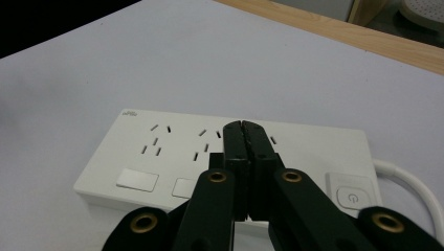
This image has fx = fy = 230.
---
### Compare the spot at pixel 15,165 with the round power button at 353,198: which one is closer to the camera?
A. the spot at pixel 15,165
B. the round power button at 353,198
B. the round power button at 353,198

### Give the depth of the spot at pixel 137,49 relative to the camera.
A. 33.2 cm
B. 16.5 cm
A. 33.2 cm

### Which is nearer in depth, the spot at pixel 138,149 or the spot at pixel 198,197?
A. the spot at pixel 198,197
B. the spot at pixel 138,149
A. the spot at pixel 198,197

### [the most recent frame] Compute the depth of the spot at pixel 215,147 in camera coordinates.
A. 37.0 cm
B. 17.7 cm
B. 17.7 cm

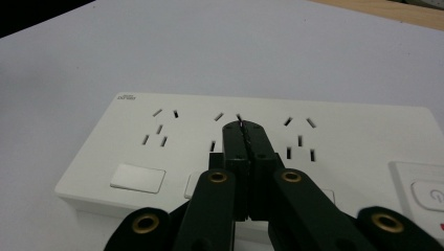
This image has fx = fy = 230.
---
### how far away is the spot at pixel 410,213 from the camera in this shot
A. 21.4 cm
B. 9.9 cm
B. 9.9 cm

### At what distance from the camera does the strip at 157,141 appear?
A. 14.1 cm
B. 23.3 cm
A. 14.1 cm

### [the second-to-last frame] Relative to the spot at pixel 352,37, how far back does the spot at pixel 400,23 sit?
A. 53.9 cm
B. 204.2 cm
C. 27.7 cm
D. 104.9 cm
D. 104.9 cm

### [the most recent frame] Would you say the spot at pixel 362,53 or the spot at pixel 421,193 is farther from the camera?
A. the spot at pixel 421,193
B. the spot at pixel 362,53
B. the spot at pixel 362,53

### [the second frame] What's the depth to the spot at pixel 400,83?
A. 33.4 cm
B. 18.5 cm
B. 18.5 cm

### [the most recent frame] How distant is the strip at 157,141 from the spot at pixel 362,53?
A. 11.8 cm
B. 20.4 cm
B. 20.4 cm

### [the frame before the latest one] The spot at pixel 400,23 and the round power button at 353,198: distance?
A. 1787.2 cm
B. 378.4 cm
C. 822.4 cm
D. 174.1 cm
D. 174.1 cm

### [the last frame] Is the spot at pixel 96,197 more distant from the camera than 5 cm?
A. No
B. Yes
B. Yes

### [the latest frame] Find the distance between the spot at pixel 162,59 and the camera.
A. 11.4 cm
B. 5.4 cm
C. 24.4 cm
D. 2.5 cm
C. 24.4 cm

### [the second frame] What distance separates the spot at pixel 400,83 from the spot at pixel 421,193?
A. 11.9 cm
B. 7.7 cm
A. 11.9 cm

